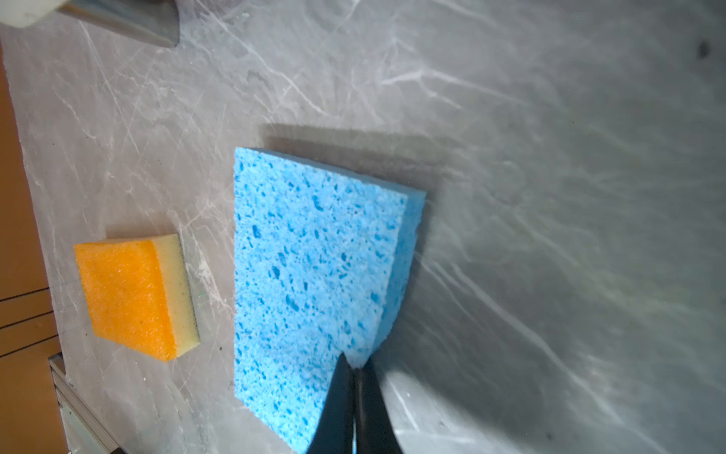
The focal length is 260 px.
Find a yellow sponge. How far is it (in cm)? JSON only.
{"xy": [134, 282], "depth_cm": 15.7}
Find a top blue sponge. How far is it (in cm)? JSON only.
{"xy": [326, 229], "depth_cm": 8.4}
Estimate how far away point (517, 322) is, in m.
0.079
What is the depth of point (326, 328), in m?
0.091
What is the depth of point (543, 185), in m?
0.071
